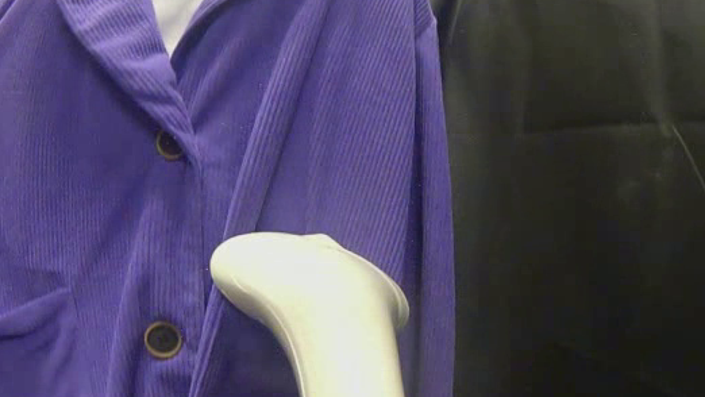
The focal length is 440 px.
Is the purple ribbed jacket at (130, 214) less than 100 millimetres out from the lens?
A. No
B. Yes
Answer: A.
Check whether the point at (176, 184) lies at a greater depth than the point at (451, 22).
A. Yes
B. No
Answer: B.
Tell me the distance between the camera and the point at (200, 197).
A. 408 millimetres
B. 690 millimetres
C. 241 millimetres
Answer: C.
